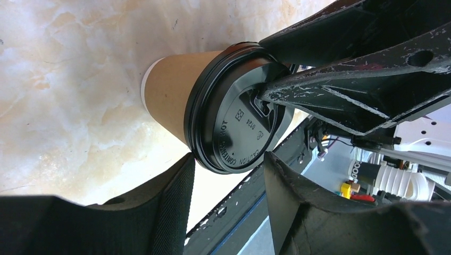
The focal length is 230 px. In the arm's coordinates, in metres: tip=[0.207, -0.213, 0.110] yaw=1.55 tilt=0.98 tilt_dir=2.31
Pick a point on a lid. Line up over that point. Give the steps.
Lid: at (235, 124)
Going straight down, the gripper lands at: (229, 157)
Gap right in the image ≈ -0.002 m
Gap up in the image ≈ 0.023 m
Image right, in the arm's axes = (cos(yaw), sin(yaw)) = (cos(1.55), sin(1.55)) = (0.021, 1.000)
Image up, in the arm's axes = (-sin(yaw), cos(yaw)) = (-1.000, 0.021)
Move = gap right × image right + gap up × image up = -0.002 × (0.021, 1.000) + 0.023 × (-1.000, 0.021) = (-0.023, -0.002) m
New position = tip + move = (0.207, -0.213) + (-0.023, -0.002) = (0.184, -0.215) m
Length of the move = √((-0.023)² + (-0.002)²) = 0.023 m
Already lined up (within 0.02 m)? 0.023 ≥ 0.02, so no
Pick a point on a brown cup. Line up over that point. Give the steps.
Brown cup: at (171, 75)
Going straight down, the gripper lands at: (229, 157)
Gap right in the image ≈ -0.009 m
Gap up in the image ≈ 0.051 m
Image right, in the arm's axes = (cos(yaw), sin(yaw)) = (cos(1.55), sin(1.55)) = (0.021, 1.000)
Image up, in the arm's axes = (-sin(yaw), cos(yaw)) = (-1.000, 0.021)
Move = gap right × image right + gap up × image up = -0.009 × (0.021, 1.000) + 0.051 × (-1.000, 0.021) = (-0.051, -0.008) m
New position = tip + move = (0.207, -0.213) + (-0.051, -0.008) = (0.156, -0.221) m
Length of the move = √((-0.051)² + (-0.008)²) = 0.052 m
Already lined up (within 0.02 m)? 0.052 ≥ 0.02, so no
